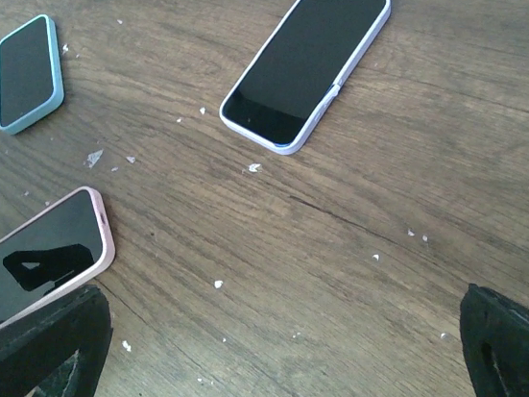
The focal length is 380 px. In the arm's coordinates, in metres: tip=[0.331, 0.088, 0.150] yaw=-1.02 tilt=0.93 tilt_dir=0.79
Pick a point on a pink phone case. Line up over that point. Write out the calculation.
Pink phone case: at (107, 256)
Where the gripper would land: (354, 335)
Gap right in the picture: about -0.179 m
Gap up in the picture: about 0.055 m
Picture right, in the arm's axes = (cos(yaw), sin(yaw)) = (cos(-1.02), sin(-1.02)) = (0.523, -0.852)
Picture up, in the arm's axes = (-sin(yaw), cos(yaw)) = (0.852, 0.523)
Move = gap right * picture right + gap up * picture up = -0.179 * (0.523, -0.852) + 0.055 * (0.852, 0.523) = (-0.047, 0.181) m
New position = tip + move = (0.331, 0.088) + (-0.047, 0.181) = (0.284, 0.269) m
Length of the move = sqrt((-0.047)^2 + 0.181^2) = 0.187 m
Lined up before moving (within 0.02 m)? 0.187 >= 0.02, so no
